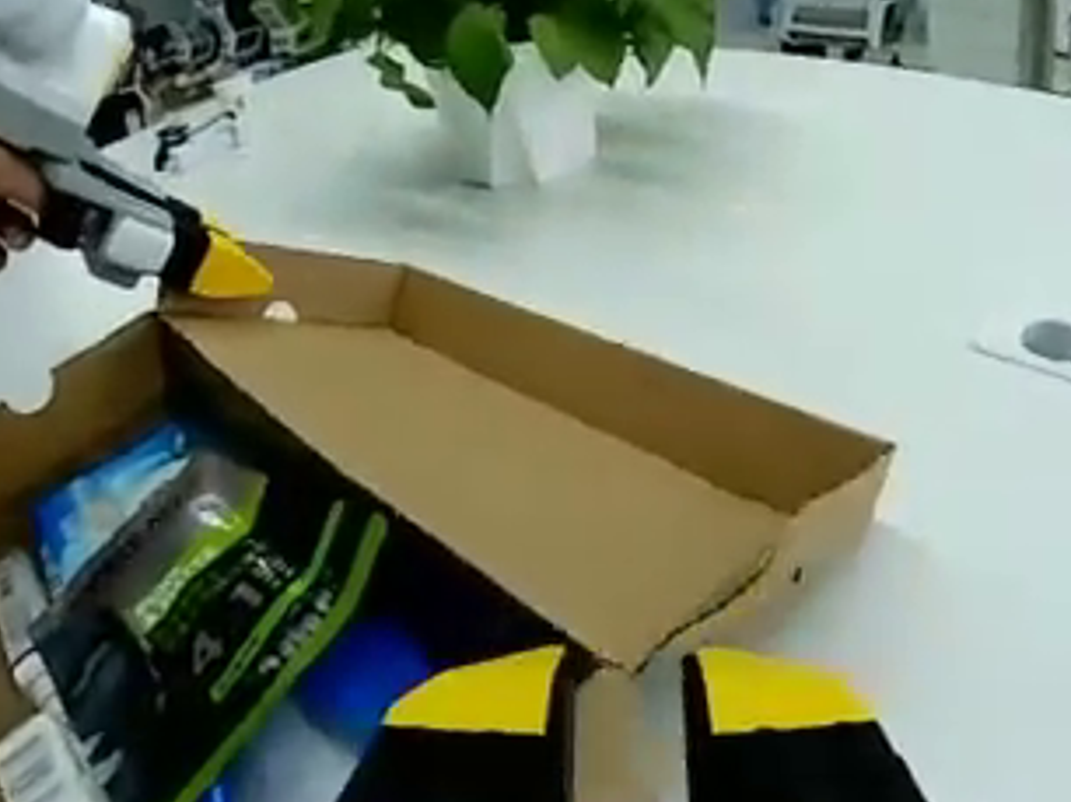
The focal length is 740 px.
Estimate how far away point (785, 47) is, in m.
3.152
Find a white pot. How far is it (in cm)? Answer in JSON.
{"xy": [540, 134], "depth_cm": 61.2}
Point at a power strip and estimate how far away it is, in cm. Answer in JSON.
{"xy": [1062, 358], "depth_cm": 34.3}
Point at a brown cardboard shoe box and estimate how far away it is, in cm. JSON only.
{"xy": [649, 502], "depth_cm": 24.9}
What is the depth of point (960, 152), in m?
0.611
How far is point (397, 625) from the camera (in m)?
0.186
